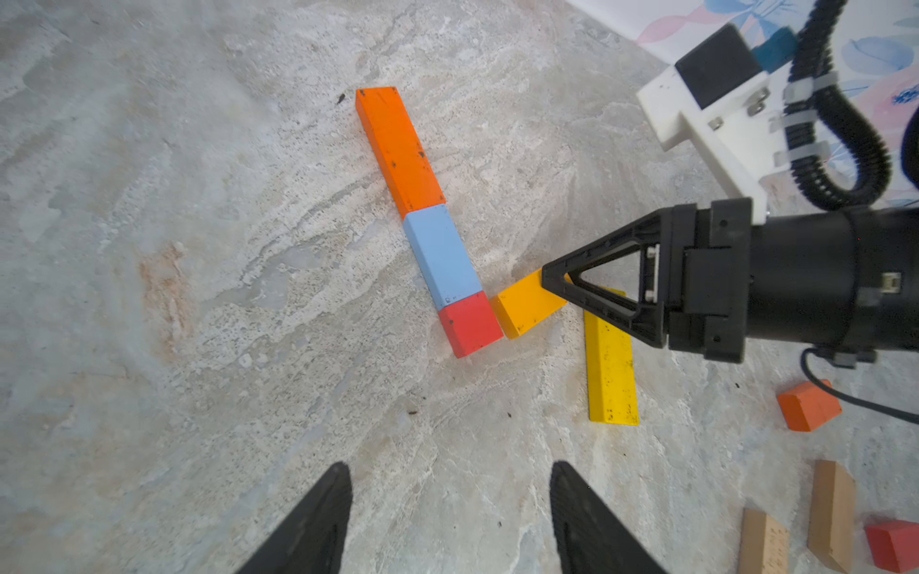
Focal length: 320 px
Operator: Could you estimate how far the faint rust-coloured stain seen at (164, 292) is from the fingertips of the gripper? (Unit: inches)
Robot: approximately 6.5 inches
